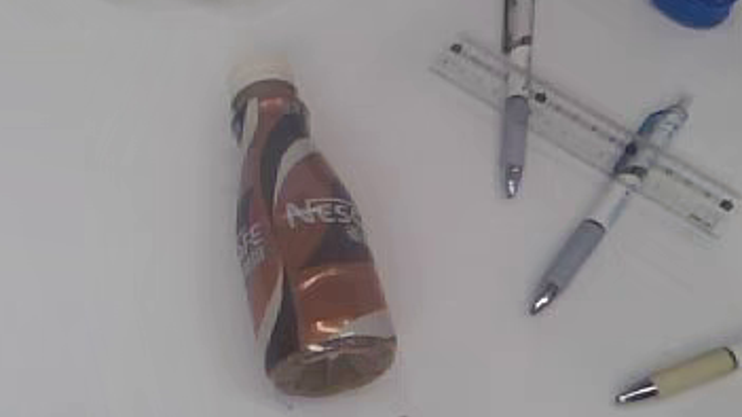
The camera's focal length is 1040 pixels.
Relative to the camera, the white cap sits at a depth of 19.9 in.
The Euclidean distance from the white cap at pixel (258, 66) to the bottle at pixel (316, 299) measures 5.4 in.
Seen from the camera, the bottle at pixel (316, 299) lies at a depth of 16.7 in.
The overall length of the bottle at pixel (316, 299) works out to 6.5 in.
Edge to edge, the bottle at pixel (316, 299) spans 2.1 in.
